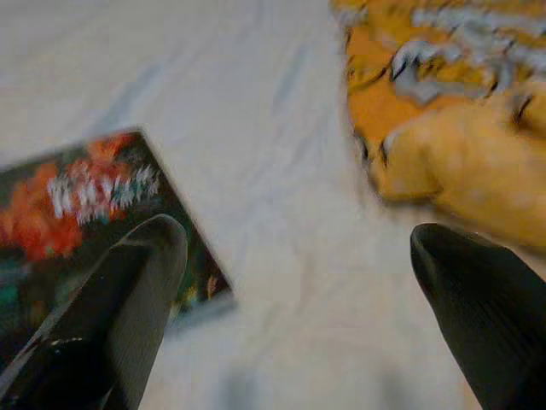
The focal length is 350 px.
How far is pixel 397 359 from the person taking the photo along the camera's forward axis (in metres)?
0.200

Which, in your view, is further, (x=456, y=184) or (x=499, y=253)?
(x=456, y=184)

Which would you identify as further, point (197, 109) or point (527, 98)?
point (197, 109)

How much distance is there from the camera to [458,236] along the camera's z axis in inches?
3.41

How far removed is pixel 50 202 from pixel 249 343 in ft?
0.591

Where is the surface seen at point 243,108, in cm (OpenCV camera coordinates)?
(-3.3, -10.6, 39.7)

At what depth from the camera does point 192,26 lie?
0.600 metres

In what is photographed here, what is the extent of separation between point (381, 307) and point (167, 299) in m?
0.170

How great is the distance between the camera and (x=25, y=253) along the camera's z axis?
22.9cm

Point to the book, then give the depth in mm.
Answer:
[76,196], 263 mm

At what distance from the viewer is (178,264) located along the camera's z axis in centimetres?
9.8

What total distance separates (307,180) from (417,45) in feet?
1.148

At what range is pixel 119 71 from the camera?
1.508 feet

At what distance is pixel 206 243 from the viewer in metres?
0.231

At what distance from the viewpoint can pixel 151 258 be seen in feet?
0.249

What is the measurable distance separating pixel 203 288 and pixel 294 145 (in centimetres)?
18.5

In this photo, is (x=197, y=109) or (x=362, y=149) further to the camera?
(x=197, y=109)

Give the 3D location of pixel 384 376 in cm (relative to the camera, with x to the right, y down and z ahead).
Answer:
(6.2, 9.7, 19.4)
